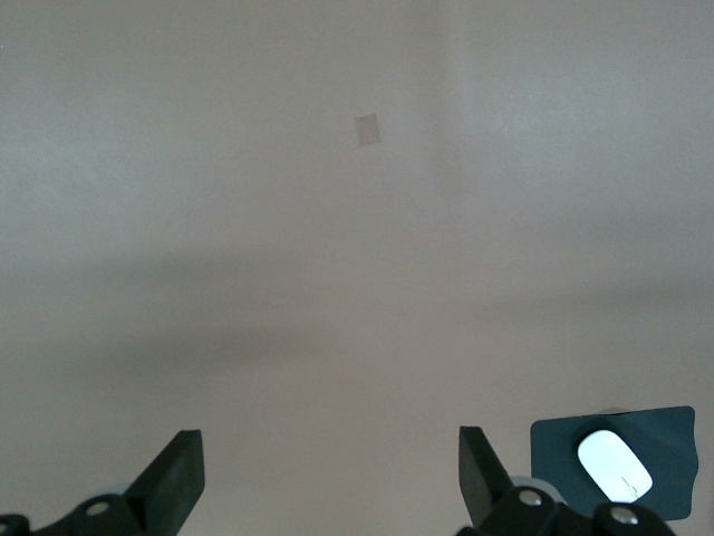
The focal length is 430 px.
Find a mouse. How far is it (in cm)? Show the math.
Pixel: (606, 457)
Endpoints: (594, 482), (632, 452)
Apparent size = √((632 − 594)² + (482 − 452)²) = 48 px
Physical size ≈ 5.8 cm
Distance from the camera = focal length × physical size ÷ apparent size = 430 × 5.8 ÷ 48 = 52.0 cm
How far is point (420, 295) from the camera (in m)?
0.490
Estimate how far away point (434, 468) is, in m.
0.532
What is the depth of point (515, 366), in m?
0.509
